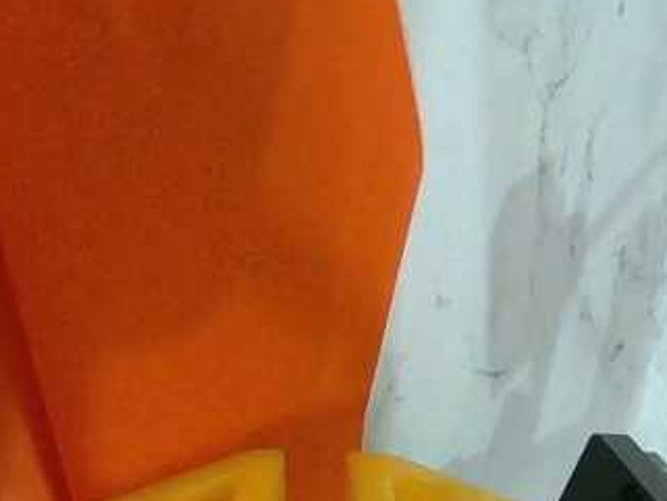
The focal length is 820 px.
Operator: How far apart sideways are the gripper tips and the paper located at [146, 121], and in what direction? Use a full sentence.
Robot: The lateral move that lines the hand up with the paper located at [146, 121] is 0.015 meters to the left.
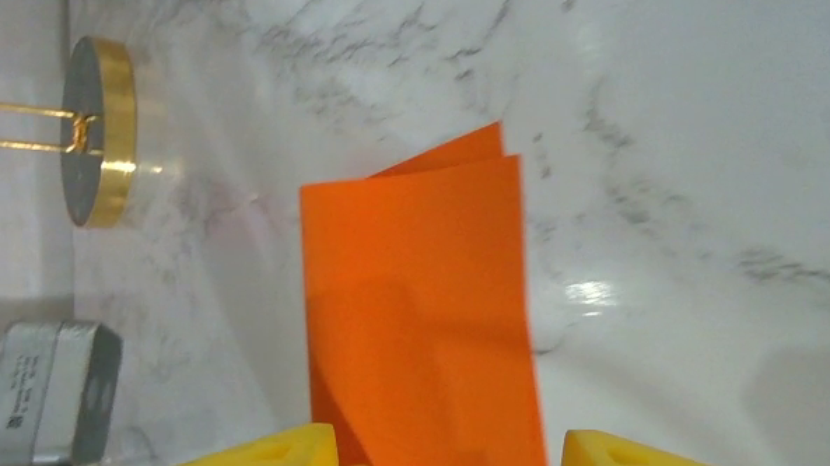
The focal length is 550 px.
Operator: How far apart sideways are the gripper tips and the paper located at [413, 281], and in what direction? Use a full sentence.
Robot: The lateral move that lines the hand up with the paper located at [413, 281] is 0.013 meters to the left.
